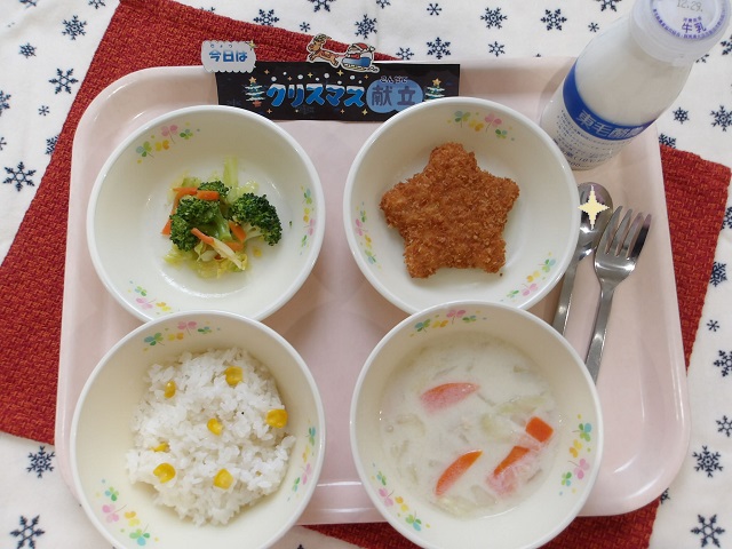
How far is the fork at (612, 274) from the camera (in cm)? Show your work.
Edges: (649, 214), (592, 379)
True size ≈ 11.1 cm
Size in pixels = √((649 - 592)² + (379 - 214)²) = 175 px
Focal length ≈ 570 px
Distance = focal length × true size / size in pixels = 570 × 11.1 / 175 = 36.2 cm
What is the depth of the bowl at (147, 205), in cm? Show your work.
Edges: (86, 212), (325, 212)
True size ≈ 15.2 cm
Size in pixels = 325 - 86 = 239 px
Distance = focal length × true size / size in pixels = 570 × 15.2 / 239 = 36.3 cm
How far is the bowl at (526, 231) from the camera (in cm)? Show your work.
Edges: (342, 202), (579, 202)
True size ≈ 15.0 cm
Size in pixels = 579 - 342 = 237 px
Distance = focal length × true size / size in pixels = 570 × 15.0 / 237 = 36.1 cm
